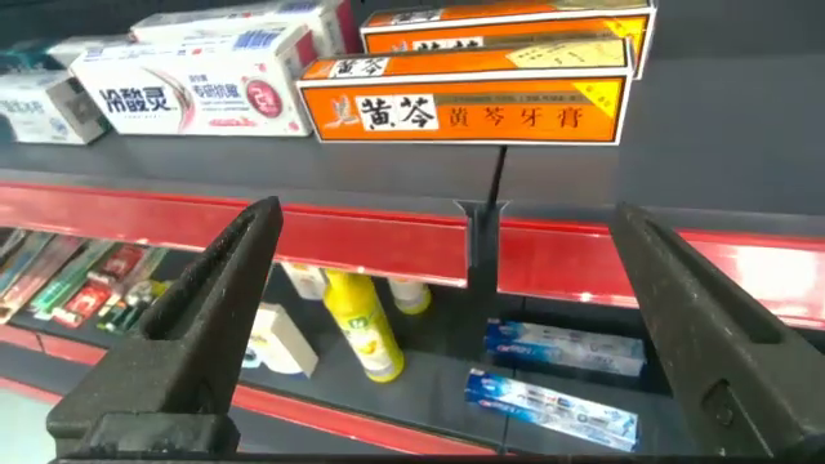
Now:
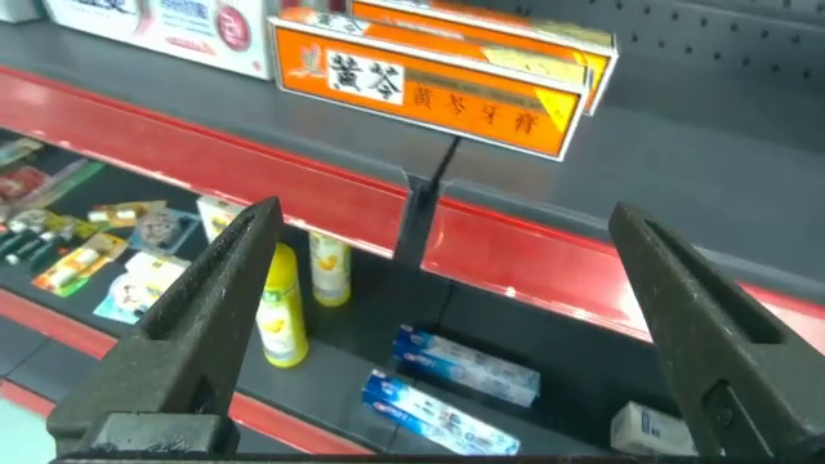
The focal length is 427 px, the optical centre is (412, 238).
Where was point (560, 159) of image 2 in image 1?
[616, 142]
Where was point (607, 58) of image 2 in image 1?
[645, 16]
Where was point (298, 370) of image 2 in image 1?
[399, 382]
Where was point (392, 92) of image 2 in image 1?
[426, 119]
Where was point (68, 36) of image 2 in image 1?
[130, 142]
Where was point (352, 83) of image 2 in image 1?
[385, 120]
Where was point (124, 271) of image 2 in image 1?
hidden
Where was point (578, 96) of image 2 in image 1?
[621, 77]
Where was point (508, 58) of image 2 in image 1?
[536, 56]
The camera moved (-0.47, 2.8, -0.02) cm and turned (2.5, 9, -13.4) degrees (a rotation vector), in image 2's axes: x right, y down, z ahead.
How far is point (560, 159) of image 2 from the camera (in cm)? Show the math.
Same point in image 1: (616, 142)
Lens distortion: small
With the camera's turn undone = (616, 142) rotated by (-2.5, -9, 13.4) degrees = (551, 205)
Disparity in y = 205 - 159 = 46 px
Pixels from centre = 205 - 238 = -33 px
Depth = (focal length * move down - pixels from centre * move ahead) / disparity = (427 * 2.8 - (-33) * (-0.02)) / 46 = (1195.6 - 0.66) / 46 = 1194.94 / 46 = 26.0 cm
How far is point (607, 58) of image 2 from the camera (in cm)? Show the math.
Same point in image 1: (645, 16)
Lens distortion: small
With the camera's turn undone = (645, 16) rotated by (-2.5, -9, 13.4) degrees = (599, 101)
Disparity in y = 101 - 58 = 43 px
Pixels from centre = 101 - 238 = -137 px
Depth = (focal length * move down - pixels from centre * move ahead) / disparity = (427 * 2.8 - (-137) * (-0.02)) / 43 = (1195.6 - 2.74) / 43 = 1192.86 / 43 = 27.7 cm
